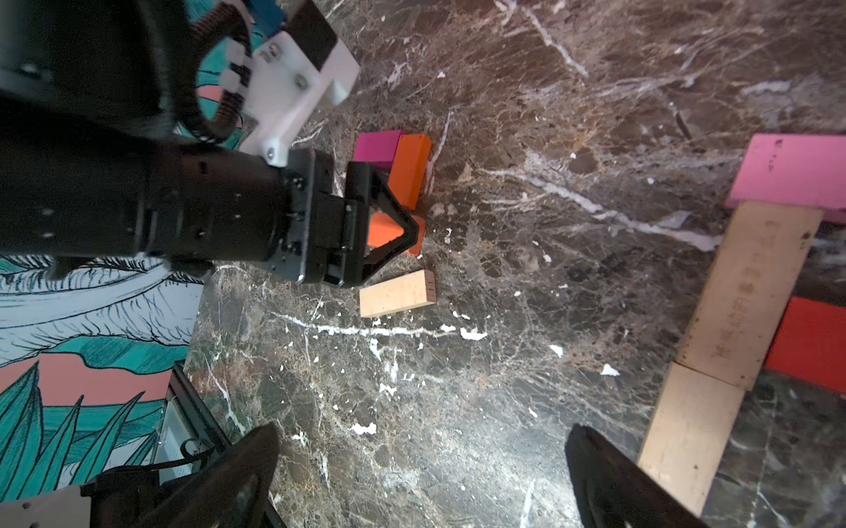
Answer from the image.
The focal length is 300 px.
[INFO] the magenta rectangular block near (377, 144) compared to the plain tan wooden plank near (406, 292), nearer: The plain tan wooden plank
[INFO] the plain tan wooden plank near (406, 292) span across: 2.6 cm
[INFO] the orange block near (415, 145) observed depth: 26.1 cm
